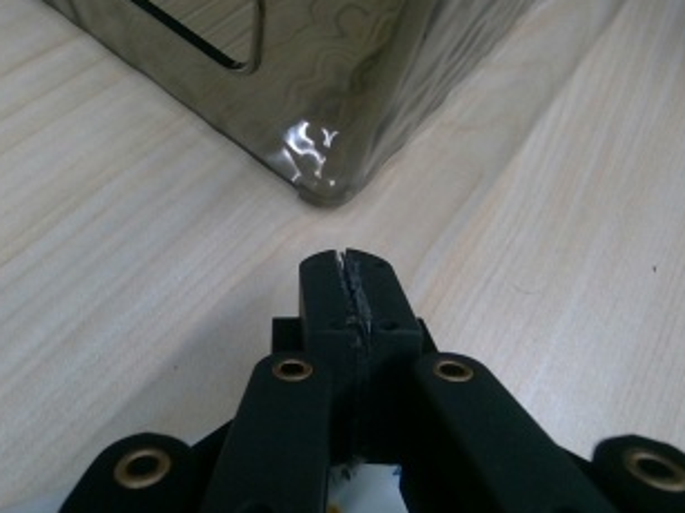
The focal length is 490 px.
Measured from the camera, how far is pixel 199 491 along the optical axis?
0.054 meters

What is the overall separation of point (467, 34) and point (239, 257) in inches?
3.36

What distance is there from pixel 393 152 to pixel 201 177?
6.1 cm

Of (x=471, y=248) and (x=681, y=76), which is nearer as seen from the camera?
(x=471, y=248)

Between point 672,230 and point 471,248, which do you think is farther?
point 672,230

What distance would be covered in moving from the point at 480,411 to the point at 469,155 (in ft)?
0.412

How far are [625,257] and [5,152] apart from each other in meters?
0.197

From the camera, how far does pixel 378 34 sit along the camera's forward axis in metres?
0.093

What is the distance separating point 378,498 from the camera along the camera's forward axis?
0.096 metres

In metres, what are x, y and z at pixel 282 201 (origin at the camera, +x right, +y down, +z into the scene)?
(-0.019, -0.017, 0.148)

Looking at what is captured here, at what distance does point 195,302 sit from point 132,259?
0.070 feet

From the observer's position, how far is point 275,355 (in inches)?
2.90

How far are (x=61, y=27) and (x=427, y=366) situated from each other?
168 mm

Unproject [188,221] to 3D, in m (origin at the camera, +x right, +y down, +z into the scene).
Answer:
(-0.045, -0.010, 0.137)

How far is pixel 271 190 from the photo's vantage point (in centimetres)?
14.8

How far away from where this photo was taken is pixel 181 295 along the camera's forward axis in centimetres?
12.7

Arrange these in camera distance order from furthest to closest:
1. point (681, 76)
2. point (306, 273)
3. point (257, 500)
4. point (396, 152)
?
point (681, 76), point (396, 152), point (306, 273), point (257, 500)

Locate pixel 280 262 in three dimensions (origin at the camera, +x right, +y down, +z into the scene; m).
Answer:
(-0.018, 0.002, 0.138)

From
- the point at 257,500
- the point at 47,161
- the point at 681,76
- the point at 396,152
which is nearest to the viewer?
the point at 257,500

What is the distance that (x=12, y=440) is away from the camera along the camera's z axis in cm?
10.3

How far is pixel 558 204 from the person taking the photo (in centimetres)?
17.2

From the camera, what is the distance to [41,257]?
12.3 centimetres
